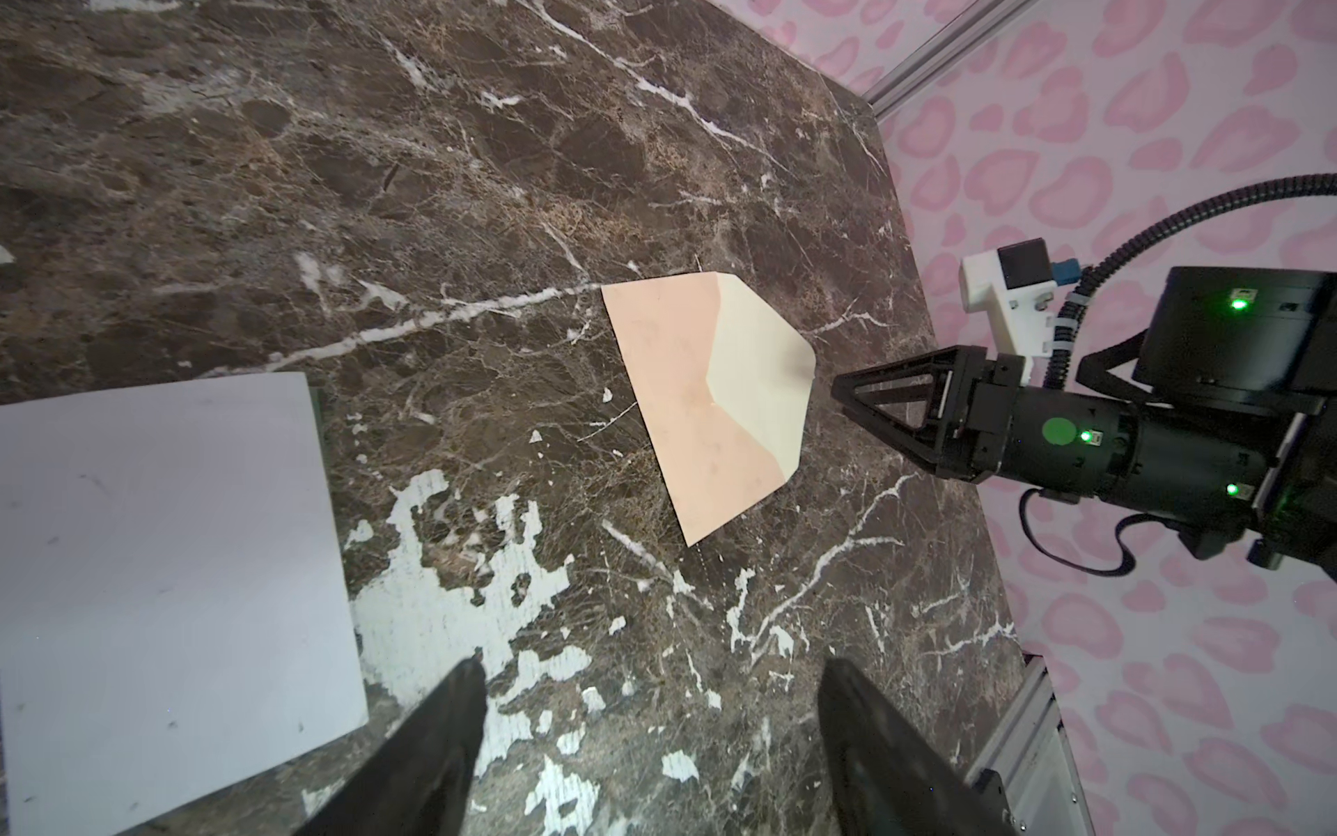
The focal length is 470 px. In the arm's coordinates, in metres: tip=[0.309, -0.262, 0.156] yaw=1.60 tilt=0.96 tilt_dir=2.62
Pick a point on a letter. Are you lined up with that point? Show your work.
Letter: pixel (686, 405)
Going straight down, the gripper lands at: (448, 631)
Gap right in the image ≈ 0.136 m
Gap up in the image ≈ 0.122 m
Image right, in the arm's axes = (cos(yaw), sin(yaw)) = (cos(1.60), sin(1.60)) = (-0.029, 1.000)
Image up, in the arm's axes = (-sin(yaw), cos(yaw)) = (-1.000, -0.029)
Move = gap right * image right + gap up * image up = 0.136 * (-0.029, 1.000) + 0.122 * (-1.000, -0.029) = (-0.126, 0.132) m
New position = tip + move = (0.309, -0.262) + (-0.126, 0.132) = (0.183, -0.130) m
Length of the move = sqrt((-0.126)^2 + 0.132^2) = 0.182 m
Lined up (within 0.02 m)? 0.182 >= 0.02, so no
